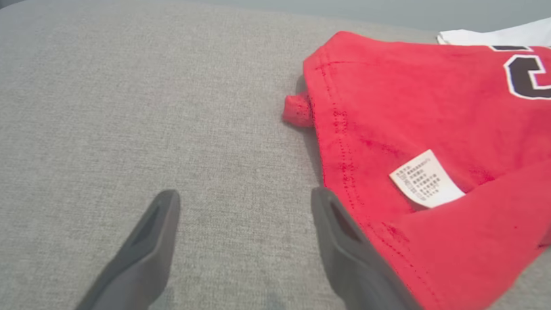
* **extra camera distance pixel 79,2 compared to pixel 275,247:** 7.4 inches
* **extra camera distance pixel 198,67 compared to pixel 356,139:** 2.3 inches
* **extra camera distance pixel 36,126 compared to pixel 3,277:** 2.4 inches
